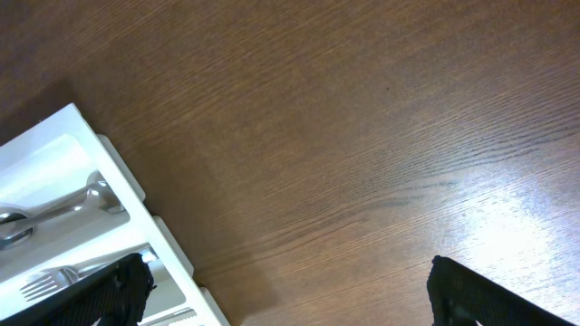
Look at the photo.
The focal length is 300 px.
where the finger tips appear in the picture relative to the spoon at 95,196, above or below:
below
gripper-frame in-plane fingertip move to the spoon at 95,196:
left: 22.8cm / down: 10.9cm
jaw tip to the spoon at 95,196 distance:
33.8cm
